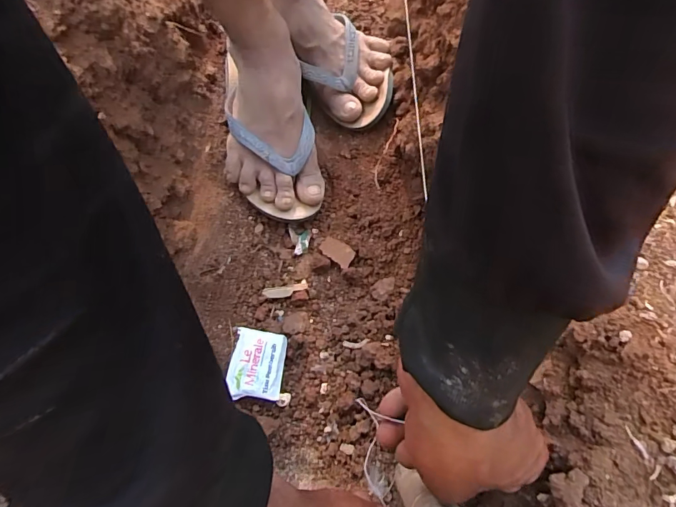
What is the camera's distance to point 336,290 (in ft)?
1.71

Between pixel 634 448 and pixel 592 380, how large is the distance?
0.127 ft

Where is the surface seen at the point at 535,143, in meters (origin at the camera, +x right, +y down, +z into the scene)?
(0.056, -0.031, 0.127)

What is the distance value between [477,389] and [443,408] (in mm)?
20

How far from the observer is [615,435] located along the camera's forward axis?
0.807 ft

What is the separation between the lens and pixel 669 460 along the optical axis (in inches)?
9.17

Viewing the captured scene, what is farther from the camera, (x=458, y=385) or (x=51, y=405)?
(x=458, y=385)

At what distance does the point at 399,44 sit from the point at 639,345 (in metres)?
0.48

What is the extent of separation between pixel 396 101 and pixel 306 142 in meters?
0.14

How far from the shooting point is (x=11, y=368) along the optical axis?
120 mm

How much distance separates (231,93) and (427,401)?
0.49 m

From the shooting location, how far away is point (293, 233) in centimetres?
54.6

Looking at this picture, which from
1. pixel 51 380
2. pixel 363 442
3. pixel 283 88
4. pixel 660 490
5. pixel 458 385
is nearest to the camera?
pixel 51 380

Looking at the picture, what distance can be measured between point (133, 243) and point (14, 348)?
0.04 metres

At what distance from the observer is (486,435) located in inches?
8.10

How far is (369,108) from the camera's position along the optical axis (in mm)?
572

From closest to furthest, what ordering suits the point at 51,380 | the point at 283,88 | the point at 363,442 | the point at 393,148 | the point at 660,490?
1. the point at 51,380
2. the point at 660,490
3. the point at 363,442
4. the point at 283,88
5. the point at 393,148

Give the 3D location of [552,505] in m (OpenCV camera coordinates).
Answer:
(0.120, 0.142, 0.250)

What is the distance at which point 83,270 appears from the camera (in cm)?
13.1

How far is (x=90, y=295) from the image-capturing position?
132mm

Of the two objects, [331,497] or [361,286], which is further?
[361,286]

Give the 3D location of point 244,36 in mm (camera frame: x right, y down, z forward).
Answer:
(-101, -236, 484)

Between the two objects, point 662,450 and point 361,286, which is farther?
point 361,286
